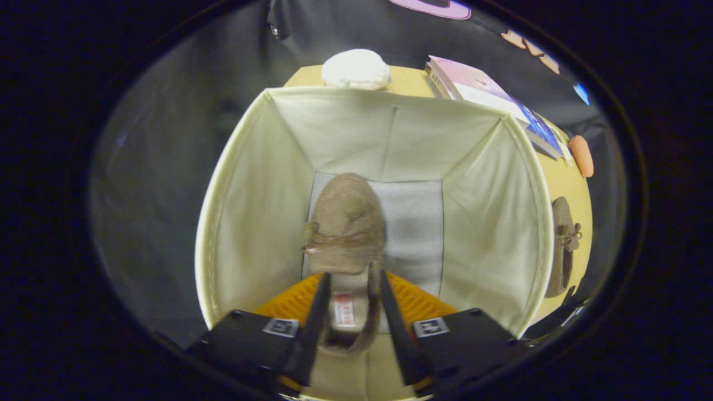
* **point <229, 198> vs point <403, 113> farther:** point <403, 113>
* **straight-line distance point <309, 149> to point <251, 151>:** 80mm
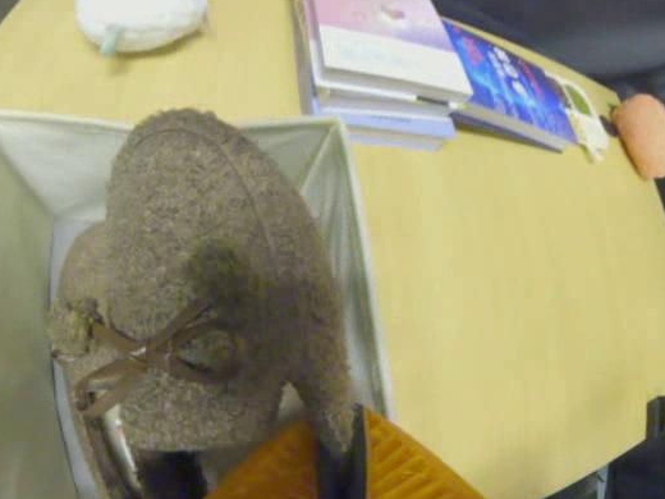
* **point <499, 357> vs point <403, 401> farther:** point <499, 357>
* **straight-line distance point <659, 247> to point <435, 141>:** 593mm
